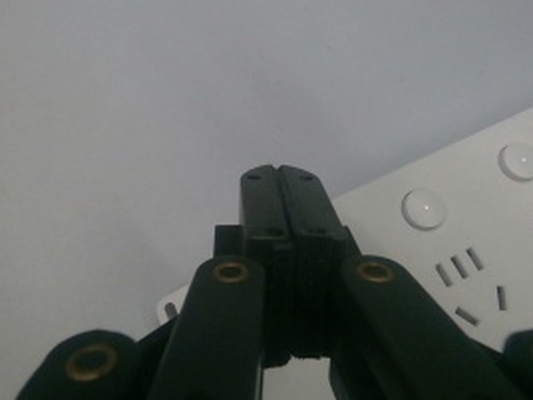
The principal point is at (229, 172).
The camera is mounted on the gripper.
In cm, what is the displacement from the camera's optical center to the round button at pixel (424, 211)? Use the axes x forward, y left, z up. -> (14.9, -6.7, -1.4)
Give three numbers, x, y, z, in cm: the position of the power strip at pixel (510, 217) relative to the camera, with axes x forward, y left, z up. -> (14.9, -9.7, -1.6)
